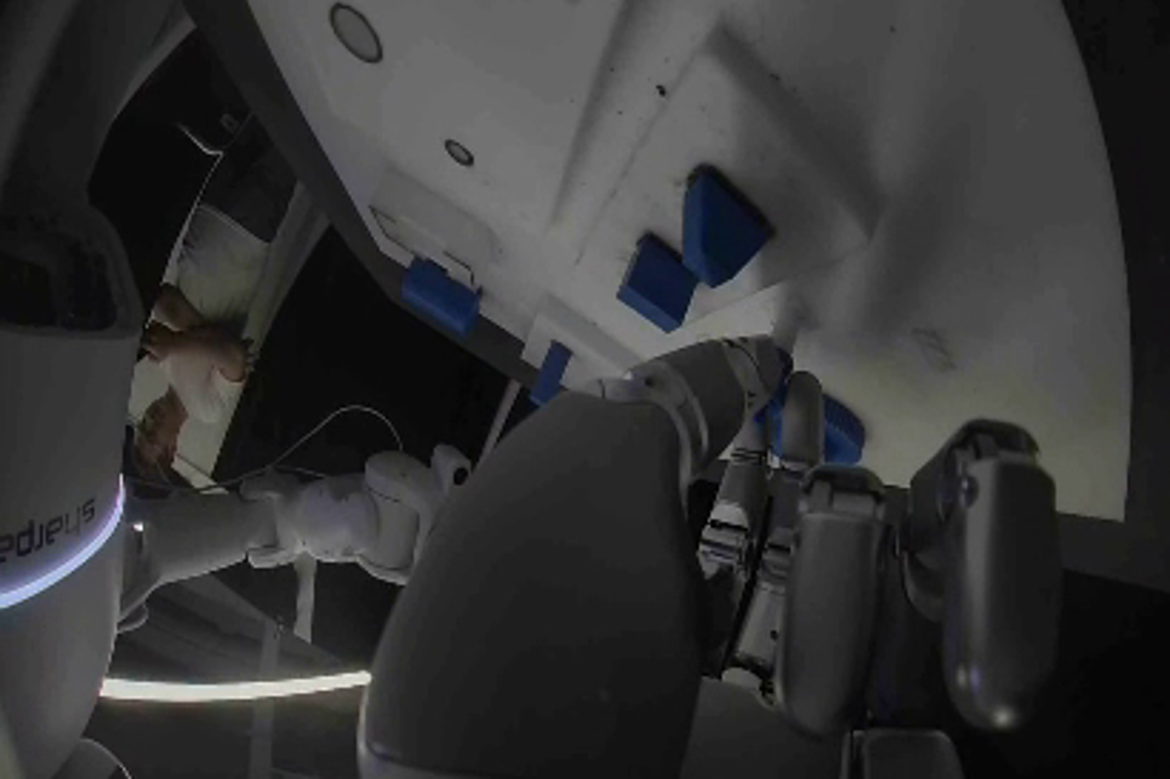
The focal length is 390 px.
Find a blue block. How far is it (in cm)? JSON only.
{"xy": [654, 286], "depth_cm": 11.9}
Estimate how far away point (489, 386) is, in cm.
145.7
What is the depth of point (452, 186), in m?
0.158
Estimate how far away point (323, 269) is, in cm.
118.4
